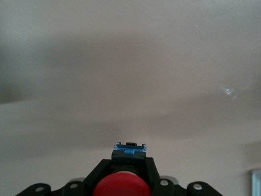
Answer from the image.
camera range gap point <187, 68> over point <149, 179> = 95 mm.
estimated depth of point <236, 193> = 289 mm.
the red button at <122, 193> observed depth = 109 mm.
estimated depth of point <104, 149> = 263 mm.
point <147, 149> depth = 261 mm.
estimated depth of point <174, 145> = 257 mm.
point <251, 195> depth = 289 mm.
